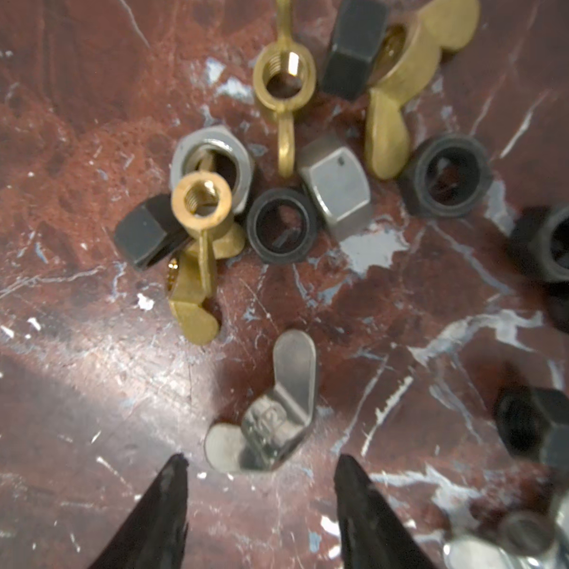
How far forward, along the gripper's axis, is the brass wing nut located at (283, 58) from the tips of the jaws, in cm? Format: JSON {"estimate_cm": 4.1}
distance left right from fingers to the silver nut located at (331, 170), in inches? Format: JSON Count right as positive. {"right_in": 0.6}
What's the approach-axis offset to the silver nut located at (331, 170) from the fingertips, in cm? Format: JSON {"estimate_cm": 1.9}
